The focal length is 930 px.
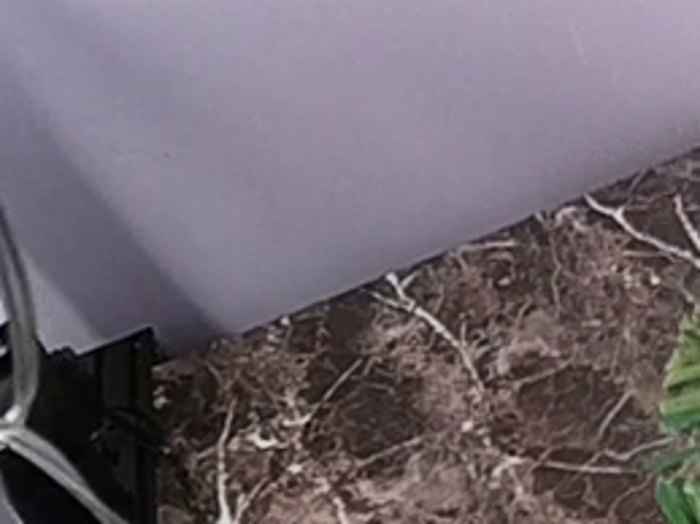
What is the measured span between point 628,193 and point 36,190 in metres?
0.439

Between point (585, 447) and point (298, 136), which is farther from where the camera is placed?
point (298, 136)

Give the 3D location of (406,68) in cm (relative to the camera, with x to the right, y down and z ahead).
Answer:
(4.3, -14.1, 67.2)

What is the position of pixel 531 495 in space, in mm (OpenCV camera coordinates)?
(96, 119, 467)

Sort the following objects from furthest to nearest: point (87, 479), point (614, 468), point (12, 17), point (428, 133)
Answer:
point (428, 133) > point (12, 17) > point (87, 479) > point (614, 468)

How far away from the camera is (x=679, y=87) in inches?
28.65

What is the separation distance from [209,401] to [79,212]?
17.3 cm

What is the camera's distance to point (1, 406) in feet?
1.469

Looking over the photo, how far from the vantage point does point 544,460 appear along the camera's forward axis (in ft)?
1.592

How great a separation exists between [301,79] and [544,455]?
32.1cm

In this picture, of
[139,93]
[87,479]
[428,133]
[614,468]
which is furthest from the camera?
[428,133]

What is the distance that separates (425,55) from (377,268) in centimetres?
17.5

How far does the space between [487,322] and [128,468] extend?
250 mm

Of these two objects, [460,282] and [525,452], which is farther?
[460,282]

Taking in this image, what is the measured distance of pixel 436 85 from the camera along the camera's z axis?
2.238ft

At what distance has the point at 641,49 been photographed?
70.6 centimetres

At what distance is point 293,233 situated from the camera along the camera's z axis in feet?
2.334

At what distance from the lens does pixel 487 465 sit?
1.626ft

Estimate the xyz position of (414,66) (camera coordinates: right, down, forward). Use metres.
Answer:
(0.049, -0.143, 0.672)

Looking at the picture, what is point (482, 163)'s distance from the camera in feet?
2.361

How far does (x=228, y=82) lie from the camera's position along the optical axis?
64.7 cm

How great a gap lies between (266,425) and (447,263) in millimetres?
187
